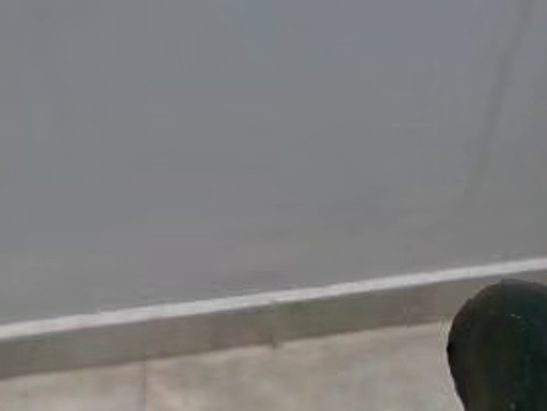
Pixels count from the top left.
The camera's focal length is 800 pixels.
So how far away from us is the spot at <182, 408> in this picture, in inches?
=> about 38.9 inches
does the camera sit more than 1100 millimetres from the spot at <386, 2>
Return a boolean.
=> false
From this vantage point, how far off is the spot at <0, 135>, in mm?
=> about 789 millimetres
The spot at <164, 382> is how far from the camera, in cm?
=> about 101.6 centimetres
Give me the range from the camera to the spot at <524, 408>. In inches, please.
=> about 3.5 inches
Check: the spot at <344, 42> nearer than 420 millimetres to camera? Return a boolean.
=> false
